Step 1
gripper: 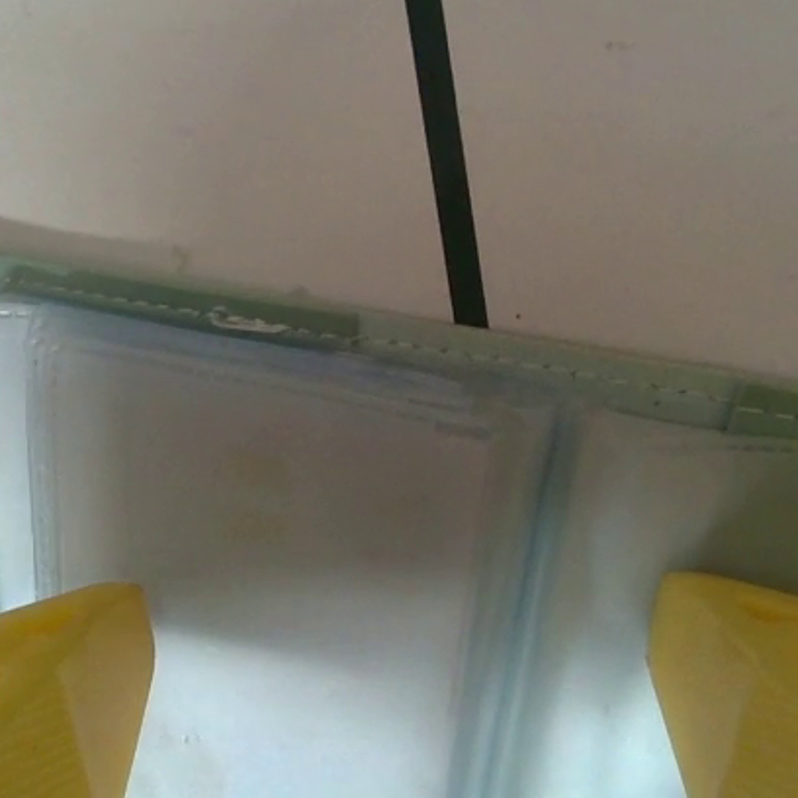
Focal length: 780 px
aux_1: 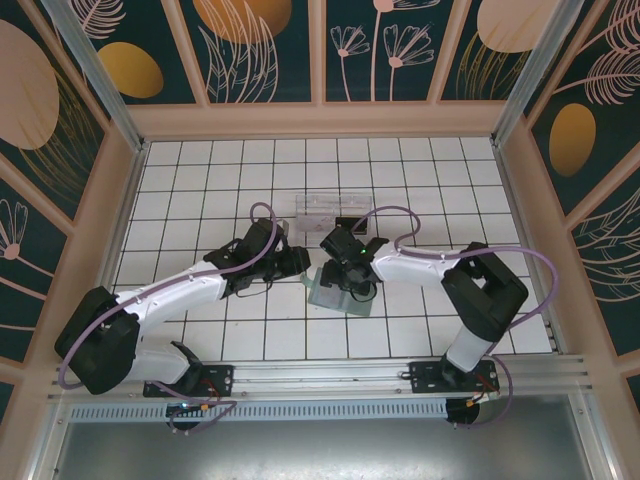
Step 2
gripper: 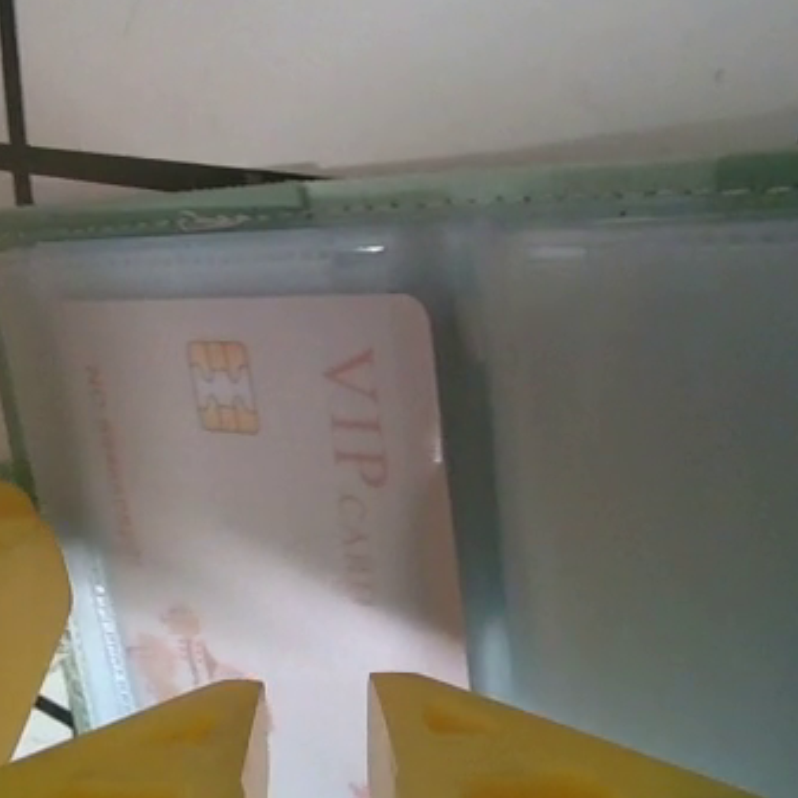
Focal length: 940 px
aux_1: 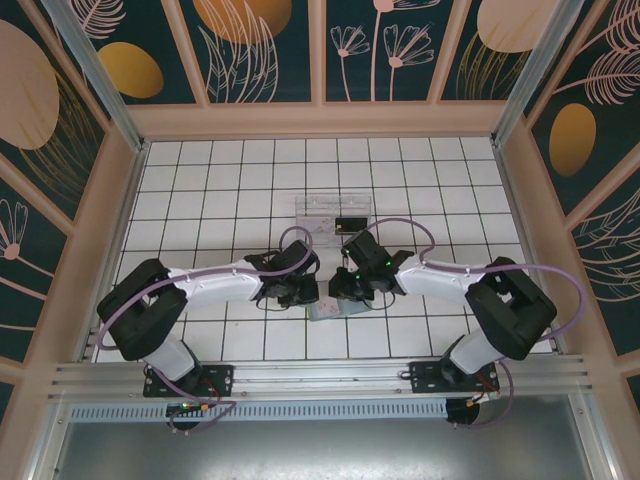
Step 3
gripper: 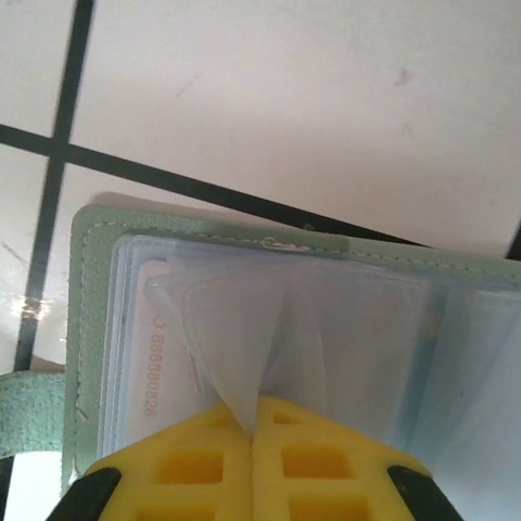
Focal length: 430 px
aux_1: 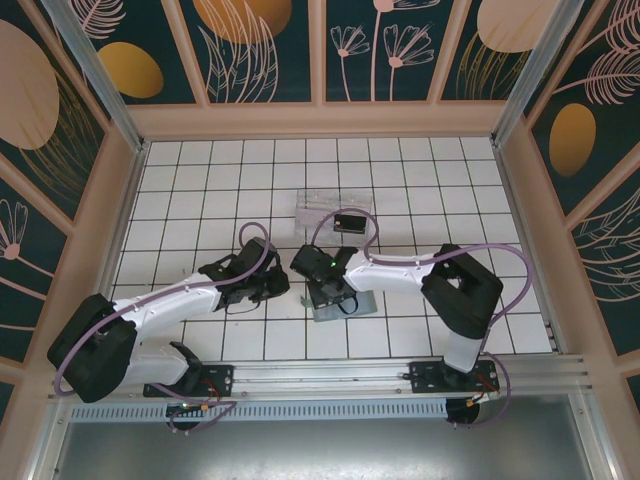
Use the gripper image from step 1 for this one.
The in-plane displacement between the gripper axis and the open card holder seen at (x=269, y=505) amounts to sixteen millimetres left and twelve millimetres up.
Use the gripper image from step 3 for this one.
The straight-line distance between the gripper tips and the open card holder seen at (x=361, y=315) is thirty-three millimetres.
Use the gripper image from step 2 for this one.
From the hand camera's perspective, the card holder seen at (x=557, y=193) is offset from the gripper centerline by forty-eight millimetres up.
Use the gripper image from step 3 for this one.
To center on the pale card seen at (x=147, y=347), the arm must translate left.
